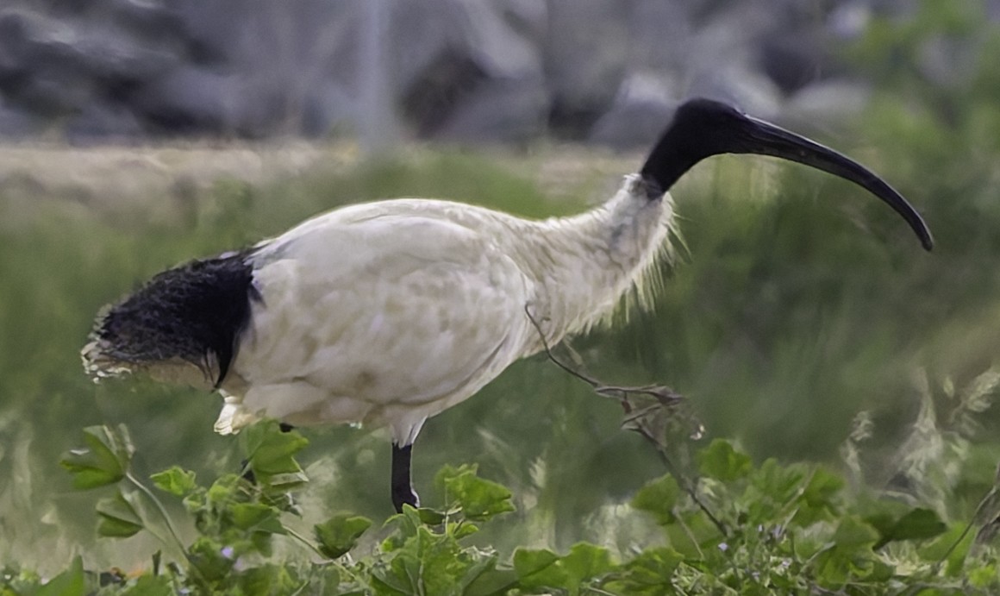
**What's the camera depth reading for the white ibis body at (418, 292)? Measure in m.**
1.42 meters

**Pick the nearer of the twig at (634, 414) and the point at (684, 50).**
the twig at (634, 414)

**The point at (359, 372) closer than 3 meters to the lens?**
yes

